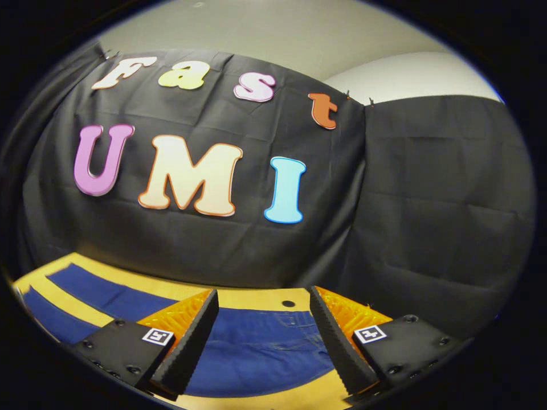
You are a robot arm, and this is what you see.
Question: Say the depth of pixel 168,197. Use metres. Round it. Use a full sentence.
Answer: The camera is separated from pixel 168,197 by 0.47m.

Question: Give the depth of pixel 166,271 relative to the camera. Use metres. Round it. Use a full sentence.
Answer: Along the camera's viewing axis, pixel 166,271 is 0.51m out.

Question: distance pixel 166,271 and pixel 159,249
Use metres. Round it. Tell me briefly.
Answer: Straight-line distance, pixel 166,271 to pixel 159,249: 0.11m.

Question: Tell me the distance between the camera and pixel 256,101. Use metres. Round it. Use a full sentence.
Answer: The distance from the camera to pixel 256,101 comes out to 0.59m.

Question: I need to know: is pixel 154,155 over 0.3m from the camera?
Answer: yes

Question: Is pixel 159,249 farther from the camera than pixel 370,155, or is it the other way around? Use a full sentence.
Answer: For pixel 159,249 versus pixel 370,155, the deeper object is pixel 370,155.

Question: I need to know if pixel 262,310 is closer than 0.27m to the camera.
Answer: no

